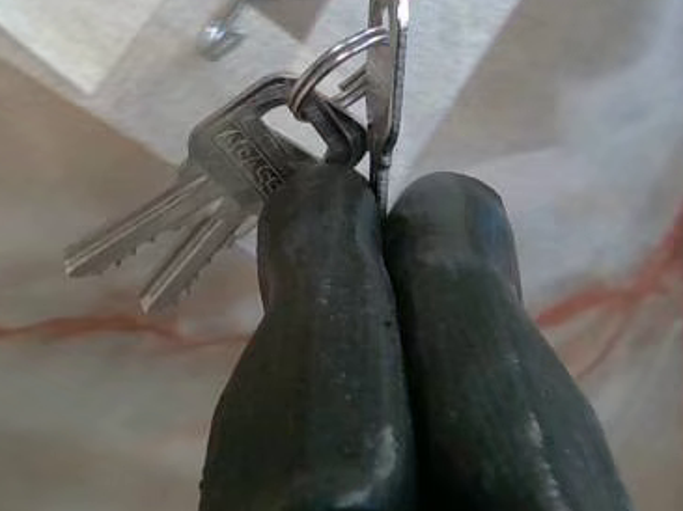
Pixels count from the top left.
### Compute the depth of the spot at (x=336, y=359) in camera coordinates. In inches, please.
roughly 2.5 inches

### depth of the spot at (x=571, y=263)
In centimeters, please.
roughly 18.7 centimeters

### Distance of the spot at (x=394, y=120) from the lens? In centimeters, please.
roughly 11.5 centimeters

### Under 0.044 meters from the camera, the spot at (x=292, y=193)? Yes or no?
no

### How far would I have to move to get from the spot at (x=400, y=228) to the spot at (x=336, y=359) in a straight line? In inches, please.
roughly 1.1 inches

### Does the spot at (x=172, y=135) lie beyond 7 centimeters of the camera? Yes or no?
yes

